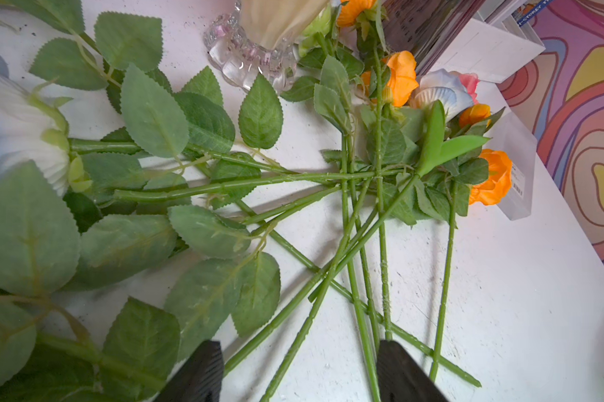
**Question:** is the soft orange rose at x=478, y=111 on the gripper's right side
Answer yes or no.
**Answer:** yes

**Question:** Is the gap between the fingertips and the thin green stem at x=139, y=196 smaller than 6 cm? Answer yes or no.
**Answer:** no

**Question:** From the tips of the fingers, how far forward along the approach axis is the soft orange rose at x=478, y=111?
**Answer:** about 28.9 cm

